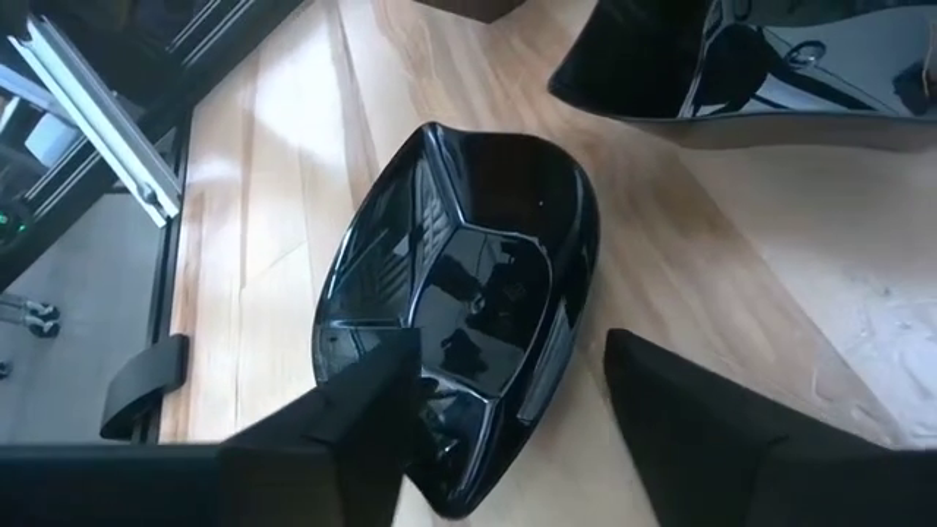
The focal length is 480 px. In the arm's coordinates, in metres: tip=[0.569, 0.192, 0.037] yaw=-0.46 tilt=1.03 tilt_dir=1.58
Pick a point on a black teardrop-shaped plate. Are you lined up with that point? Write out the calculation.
Black teardrop-shaped plate: at (463, 264)
Going straight down, the gripper lands at: (511, 344)
Offset right in the picture ≈ -0.003 m
Offset up in the picture ≈ 0.015 m
Picture right, in the arm's axes = (cos(yaw), sin(yaw)) = (cos(-0.46), sin(-0.46)) = (0.896, -0.444)
Picture up, in the arm's axes = (-sin(yaw), cos(yaw)) = (0.444, 0.896)
Move = offset right * picture right + offset up * picture up = -0.003 * (0.896, -0.444) + 0.015 * (0.444, 0.896) = (0.004, 0.015) m
New position = tip + move = (0.569, 0.192) + (0.004, 0.015) = (0.573, 0.207) m
Length of the move = sqrt(0.004^2 + 0.015^2) = 0.016 m
Lined up (within 0.02 m)? 0.016 < 0.02, so yes
